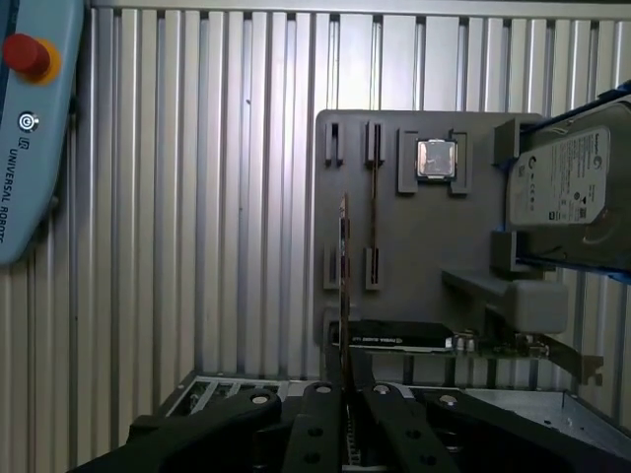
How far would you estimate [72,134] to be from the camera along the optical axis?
35.5 centimetres

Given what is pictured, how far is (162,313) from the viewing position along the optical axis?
14.23 inches

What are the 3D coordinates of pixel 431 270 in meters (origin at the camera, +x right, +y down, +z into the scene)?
(0.104, 0.027, 0.352)

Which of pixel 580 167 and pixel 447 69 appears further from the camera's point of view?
pixel 447 69

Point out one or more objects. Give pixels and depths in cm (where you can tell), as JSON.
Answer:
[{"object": "ram", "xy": [342, 276]}, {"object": "ribbed metal table", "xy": [197, 246], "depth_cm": 35.9}, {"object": "teach pendant", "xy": [31, 127], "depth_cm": 31.6}, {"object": "small square chip", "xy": [437, 158], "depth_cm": 33.6}, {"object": "silver hard drive", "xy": [568, 187], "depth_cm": 26.3}]

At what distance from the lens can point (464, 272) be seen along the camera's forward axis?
0.341m

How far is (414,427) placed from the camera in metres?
0.093

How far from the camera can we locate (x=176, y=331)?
1.187 ft

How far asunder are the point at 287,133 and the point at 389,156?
9.5 centimetres

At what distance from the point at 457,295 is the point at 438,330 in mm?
65

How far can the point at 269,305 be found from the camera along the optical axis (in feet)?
1.183

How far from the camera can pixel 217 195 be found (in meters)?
0.357

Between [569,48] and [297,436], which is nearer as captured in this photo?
[297,436]

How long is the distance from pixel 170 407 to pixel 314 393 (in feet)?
0.746

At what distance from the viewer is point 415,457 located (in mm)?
79

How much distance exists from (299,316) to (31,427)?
0.276 m

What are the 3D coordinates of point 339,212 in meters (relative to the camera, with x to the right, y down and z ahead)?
(0.021, -0.025, 0.350)

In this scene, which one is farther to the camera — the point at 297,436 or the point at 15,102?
the point at 15,102
